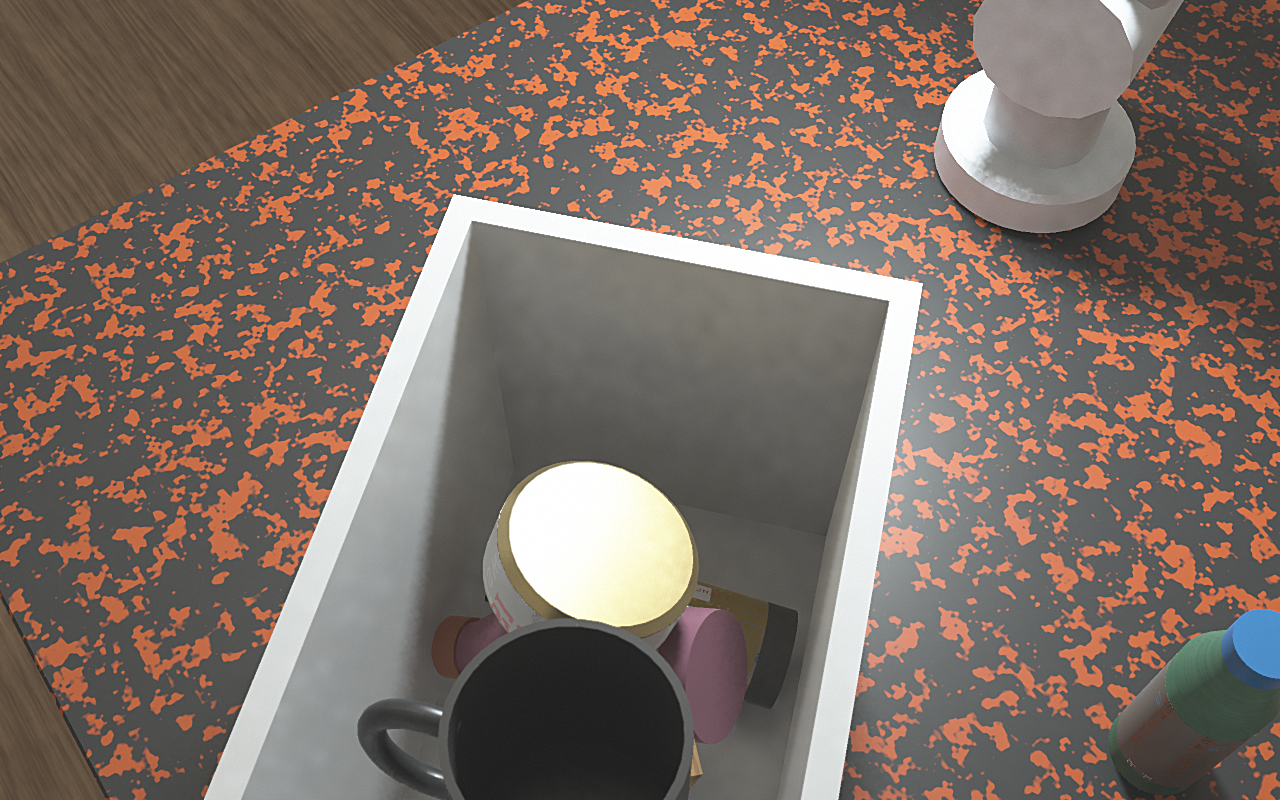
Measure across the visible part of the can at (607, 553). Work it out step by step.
Real size ≈ 8.6 cm
Endpoints: (489, 539), (698, 564)
Size in the image = √((698 - 489)² + (564 - 539)²) = 210 px
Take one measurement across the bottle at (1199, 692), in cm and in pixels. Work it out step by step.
Real size ≈ 4.6 cm
Endpoints: (1172, 658), (1241, 745)
Size in the image = √((1241 - 1172)² + (745 - 658)²) = 111 px
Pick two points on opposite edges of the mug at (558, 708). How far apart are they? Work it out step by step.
Real size ≈ 10.9 cm
Endpoints: (366, 708), (689, 708)
Size in the image = 689 - 366 = 323 px
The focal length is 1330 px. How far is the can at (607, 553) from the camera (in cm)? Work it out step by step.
Distance from the camera = focal length · real size / size in the image = 1330 · 8.6 / 210 = 54.5 cm
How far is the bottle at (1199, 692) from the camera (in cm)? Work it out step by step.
Distance from the camera = focal length · real size / size in the image = 1330 · 4.6 / 111 = 55.1 cm
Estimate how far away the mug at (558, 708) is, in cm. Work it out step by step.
Distance from the camera = focal length · real size / size in the image = 1330 · 10.9 / 323 = 44.9 cm
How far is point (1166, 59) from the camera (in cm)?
91.3
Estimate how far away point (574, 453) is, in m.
0.709
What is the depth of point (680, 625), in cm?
55.6
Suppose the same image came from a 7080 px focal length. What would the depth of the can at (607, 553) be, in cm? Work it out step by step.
Distance from the camera = focal length · real size / size in the image = 7080 · 8.6 / 210 = 289.9 cm
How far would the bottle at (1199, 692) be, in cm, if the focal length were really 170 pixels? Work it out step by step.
Distance from the camera = focal length · real size / size in the image = 170 · 4.6 / 111 = 7.0 cm
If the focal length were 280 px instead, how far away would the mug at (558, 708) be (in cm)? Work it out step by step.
Distance from the camera = focal length · real size / size in the image = 280 · 10.9 / 323 = 9.4 cm
